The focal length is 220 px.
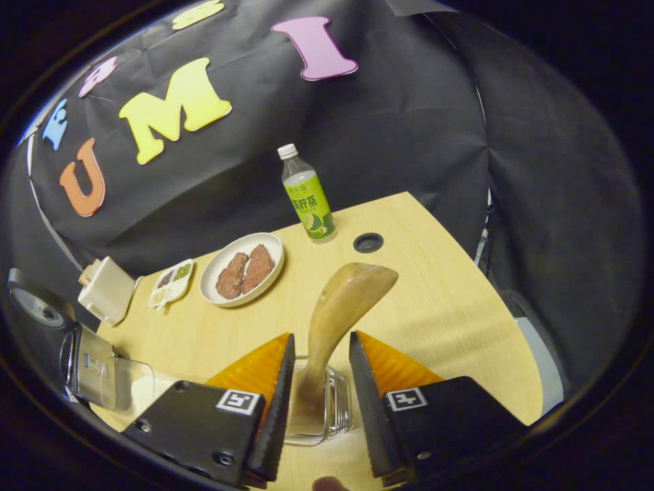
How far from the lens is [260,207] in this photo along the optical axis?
0.625 metres

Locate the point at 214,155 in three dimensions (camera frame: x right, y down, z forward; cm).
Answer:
(-31.0, -29.0, 50.4)

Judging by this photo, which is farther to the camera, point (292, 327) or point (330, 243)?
point (330, 243)

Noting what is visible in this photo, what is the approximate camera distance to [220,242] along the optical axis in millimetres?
663

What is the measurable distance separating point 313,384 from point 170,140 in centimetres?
71.7

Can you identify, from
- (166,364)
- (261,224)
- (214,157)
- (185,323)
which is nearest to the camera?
(166,364)

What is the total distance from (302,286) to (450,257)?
0.246 m

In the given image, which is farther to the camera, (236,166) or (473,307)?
(236,166)

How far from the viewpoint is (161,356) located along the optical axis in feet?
0.951

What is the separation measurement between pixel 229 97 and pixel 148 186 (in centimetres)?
39.7

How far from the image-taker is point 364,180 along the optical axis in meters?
0.616

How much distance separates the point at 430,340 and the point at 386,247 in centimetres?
19.7

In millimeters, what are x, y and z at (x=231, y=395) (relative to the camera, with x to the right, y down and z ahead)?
(-37, 67, 60)

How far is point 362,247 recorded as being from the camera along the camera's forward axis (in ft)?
1.267

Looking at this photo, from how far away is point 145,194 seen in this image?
1.643 feet

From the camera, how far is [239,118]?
45.9 centimetres

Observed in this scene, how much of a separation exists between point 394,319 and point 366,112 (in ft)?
1.888

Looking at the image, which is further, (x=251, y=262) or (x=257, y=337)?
(x=251, y=262)

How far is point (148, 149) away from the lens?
0.431m

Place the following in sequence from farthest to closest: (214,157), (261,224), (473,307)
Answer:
1. (261,224)
2. (214,157)
3. (473,307)

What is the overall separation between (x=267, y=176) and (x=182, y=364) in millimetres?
561

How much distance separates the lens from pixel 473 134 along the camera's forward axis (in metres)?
0.500

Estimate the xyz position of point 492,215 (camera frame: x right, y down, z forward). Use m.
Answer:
(0.649, -0.137, 0.662)
